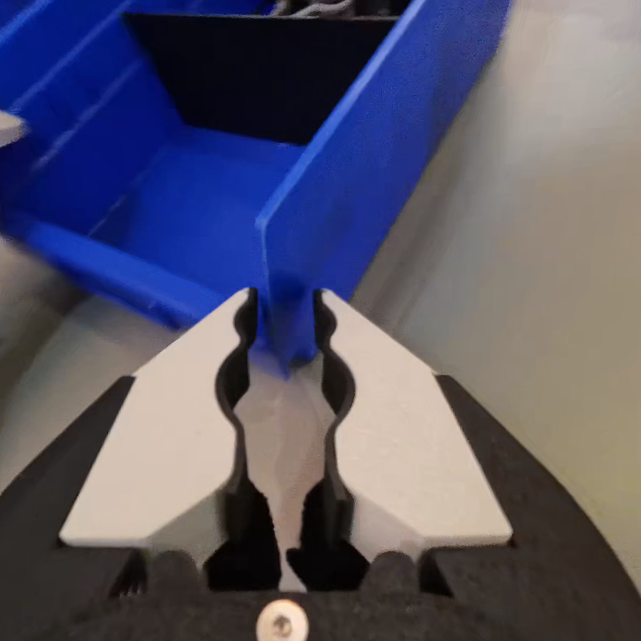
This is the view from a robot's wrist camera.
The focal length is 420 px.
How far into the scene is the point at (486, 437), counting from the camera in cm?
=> about 8.1 centimetres
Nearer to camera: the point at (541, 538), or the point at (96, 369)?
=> the point at (541, 538)
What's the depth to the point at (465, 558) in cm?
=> about 6.1 centimetres
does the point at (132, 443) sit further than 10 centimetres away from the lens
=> no
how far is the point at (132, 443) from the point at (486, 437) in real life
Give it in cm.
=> about 6.6 centimetres
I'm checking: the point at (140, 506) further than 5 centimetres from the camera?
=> yes
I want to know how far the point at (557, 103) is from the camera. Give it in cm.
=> about 25.3 centimetres
